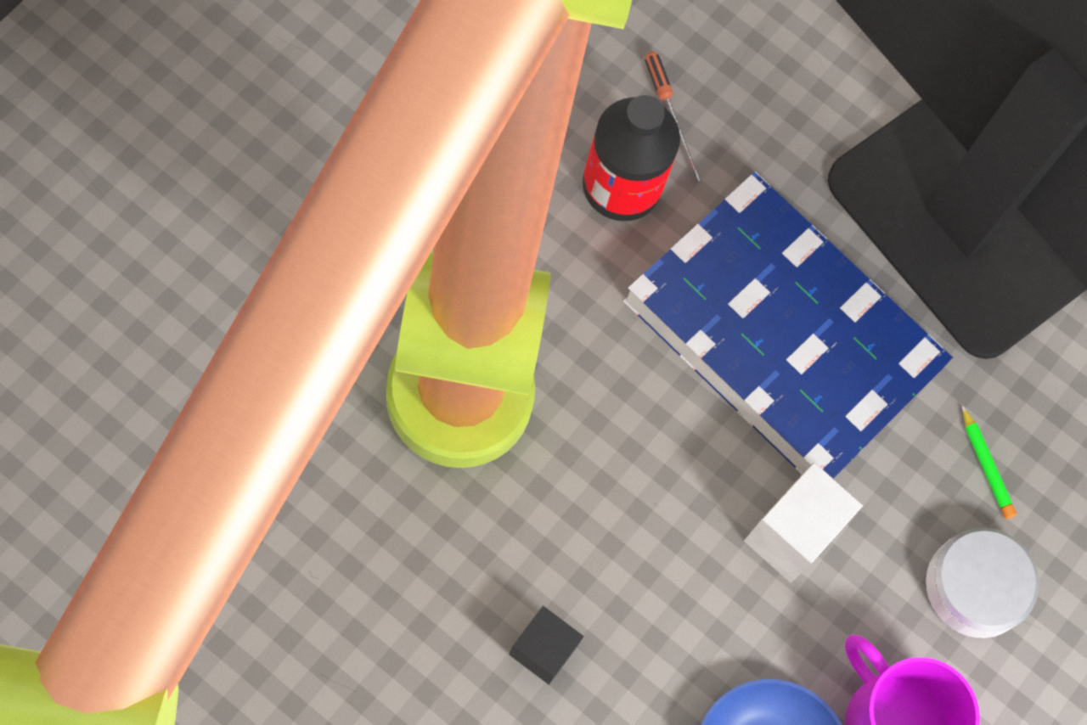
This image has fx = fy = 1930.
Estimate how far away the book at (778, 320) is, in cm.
159.3
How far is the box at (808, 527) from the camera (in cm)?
150.8
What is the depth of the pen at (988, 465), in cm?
159.5
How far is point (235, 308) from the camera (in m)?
1.59
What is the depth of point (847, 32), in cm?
172.9
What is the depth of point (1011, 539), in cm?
155.4
